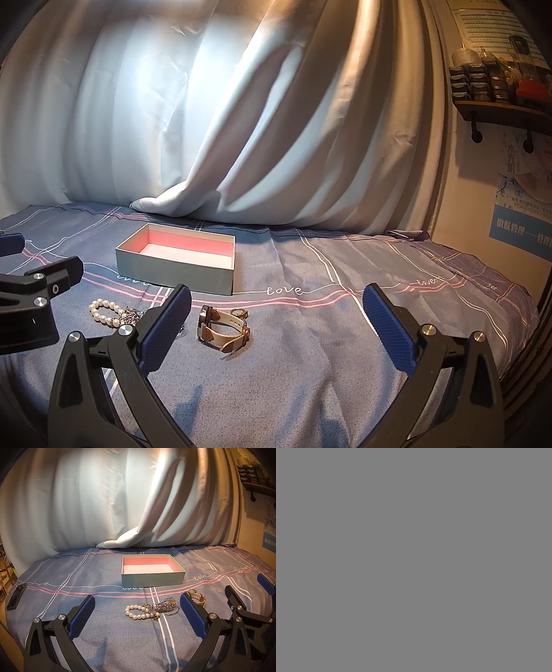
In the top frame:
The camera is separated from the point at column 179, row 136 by 52.4 centimeters.
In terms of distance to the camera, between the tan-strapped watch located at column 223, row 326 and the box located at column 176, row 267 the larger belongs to the box.
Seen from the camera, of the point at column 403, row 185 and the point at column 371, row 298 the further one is the point at column 403, row 185.
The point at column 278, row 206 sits 59.3 centimeters from the camera.
